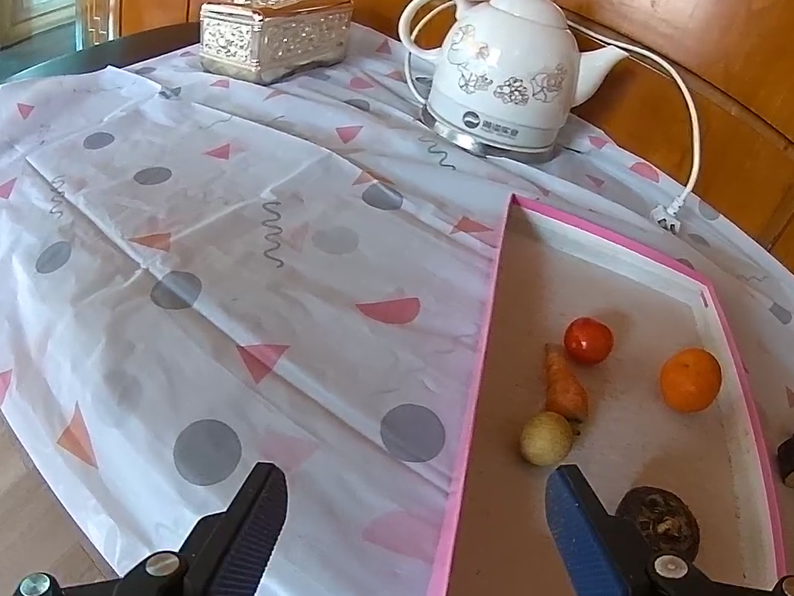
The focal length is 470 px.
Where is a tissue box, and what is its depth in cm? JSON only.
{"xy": [275, 31], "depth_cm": 41.5}
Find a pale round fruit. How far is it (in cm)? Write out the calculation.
Position in the image: (547, 438)
Endpoints: (533, 465), (558, 415)
Apparent size = √((558 - 533)² + (465 - 415)²) = 56 px
True size ≈ 2.5 cm
Distance from the camera = focal length · true size / apparent size = 470 · 2.5 / 56 = 21.0 cm
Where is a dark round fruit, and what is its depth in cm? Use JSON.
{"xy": [660, 516], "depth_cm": 17.9}
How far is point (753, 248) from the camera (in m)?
0.44
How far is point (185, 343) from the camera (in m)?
0.21
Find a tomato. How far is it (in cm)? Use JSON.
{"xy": [589, 341], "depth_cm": 25.2}
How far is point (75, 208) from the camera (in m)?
0.26
